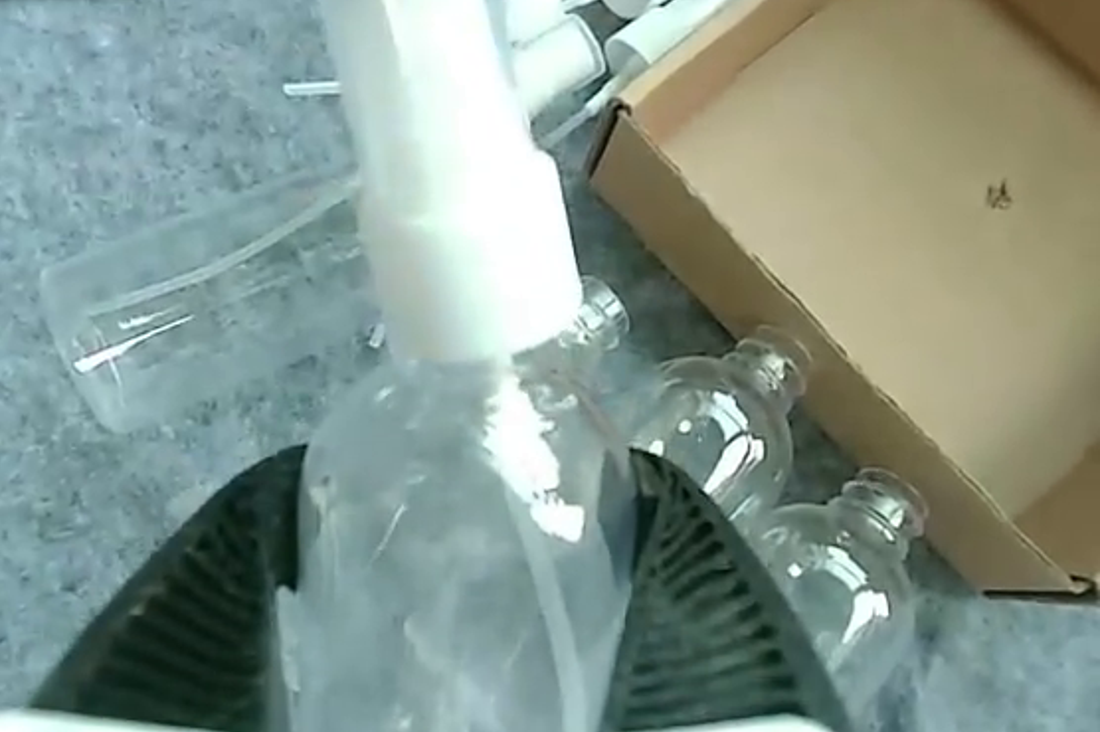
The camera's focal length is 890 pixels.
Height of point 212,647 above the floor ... 12.4 centimetres
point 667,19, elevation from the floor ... 1.8 centimetres
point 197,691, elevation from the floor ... 12.9 centimetres
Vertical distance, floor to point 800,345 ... 2.6 centimetres
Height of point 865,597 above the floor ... 1.7 centimetres
